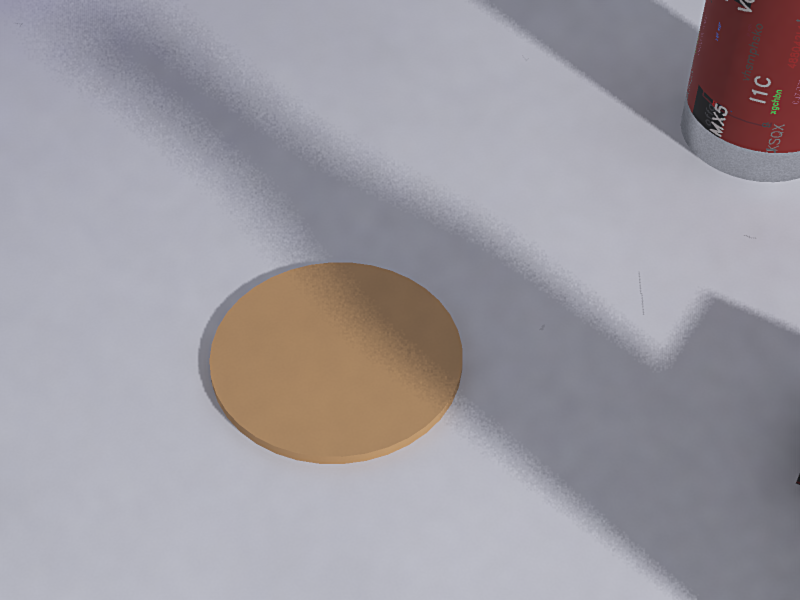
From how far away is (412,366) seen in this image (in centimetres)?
44.0

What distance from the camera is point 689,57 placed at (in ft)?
1.84

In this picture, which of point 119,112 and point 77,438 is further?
point 119,112

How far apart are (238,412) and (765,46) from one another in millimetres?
225

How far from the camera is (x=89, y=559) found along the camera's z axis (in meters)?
0.39

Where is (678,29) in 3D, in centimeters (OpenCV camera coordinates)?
(12.2, -11.8, 57.4)

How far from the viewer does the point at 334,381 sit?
0.43 meters

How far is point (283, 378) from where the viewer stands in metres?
0.44

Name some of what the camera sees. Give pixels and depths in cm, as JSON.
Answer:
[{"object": "coaster", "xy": [336, 363], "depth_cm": 44.1}]

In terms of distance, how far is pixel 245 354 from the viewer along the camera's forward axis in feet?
1.45

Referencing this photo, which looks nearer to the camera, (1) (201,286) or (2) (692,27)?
(1) (201,286)

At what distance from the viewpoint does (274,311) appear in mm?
456

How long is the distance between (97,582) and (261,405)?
0.254 ft

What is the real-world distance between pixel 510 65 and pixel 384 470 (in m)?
0.21

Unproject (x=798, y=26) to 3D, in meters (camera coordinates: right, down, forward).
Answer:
(0.138, -0.095, 0.454)

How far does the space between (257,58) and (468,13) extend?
97mm

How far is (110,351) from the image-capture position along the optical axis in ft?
1.47

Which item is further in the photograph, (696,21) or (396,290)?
(696,21)
